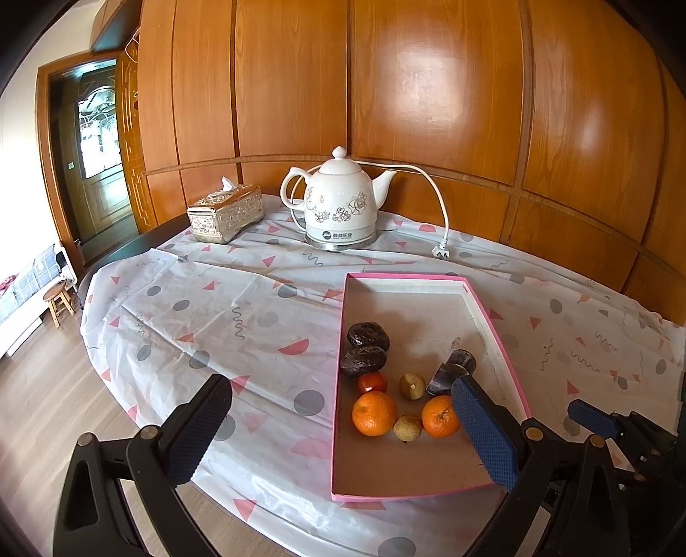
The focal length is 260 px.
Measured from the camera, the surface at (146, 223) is 1919 mm away.
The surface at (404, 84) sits 399 mm from the camera.
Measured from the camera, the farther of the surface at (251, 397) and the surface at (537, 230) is the surface at (537, 230).
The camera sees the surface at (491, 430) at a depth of 70 mm.
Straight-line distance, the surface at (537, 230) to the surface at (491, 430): 561 mm.
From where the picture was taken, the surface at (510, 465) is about 55 mm away.
